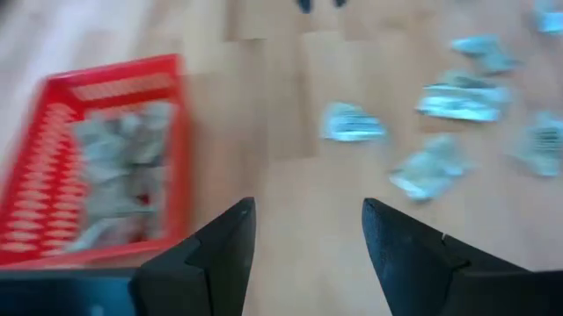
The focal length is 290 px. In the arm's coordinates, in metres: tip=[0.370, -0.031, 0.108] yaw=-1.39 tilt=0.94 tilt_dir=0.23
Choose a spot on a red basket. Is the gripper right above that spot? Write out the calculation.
Red basket: pixel (114, 88)
Where the gripper would land: (310, 270)
Gap right in the picture ≈ -0.155 m
Gap up in the picture ≈ 0.135 m
Picture right, in the arm's axes = (cos(yaw), sin(yaw)) = (cos(-1.39), sin(-1.39)) = (0.180, -0.984)
Picture up, in the arm's axes = (-sin(yaw), cos(yaw)) = (0.984, 0.180)
Move = gap right · picture right + gap up · picture up = -0.155 · (0.180, -0.984) + 0.135 · (0.984, 0.180) = (0.105, 0.177) m
New position = tip + move = (0.370, -0.031) + (0.105, 0.177) = (0.475, 0.146) m
Length of the move = √(0.105² + 0.177²) = 0.206 m
Lined up (within 0.02 m)? 0.206 ≥ 0.02, so no
